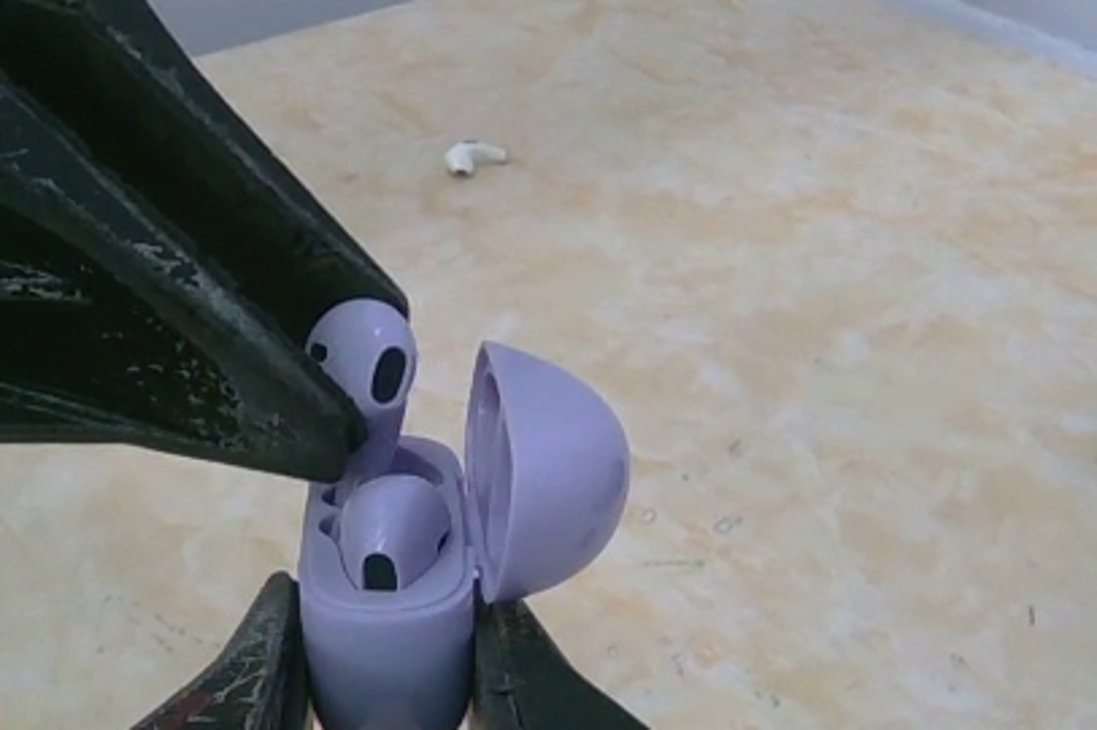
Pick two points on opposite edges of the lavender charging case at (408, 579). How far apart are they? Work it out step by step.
Physical span: about 4.8 cm
Edge pixels: (314, 696), (572, 376)
Apparent span = sqrt((572 - 314)^2 + (696 - 376)^2) = 411 px
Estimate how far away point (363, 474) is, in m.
0.13
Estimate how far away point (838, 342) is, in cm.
41.1
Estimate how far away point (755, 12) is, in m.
0.67
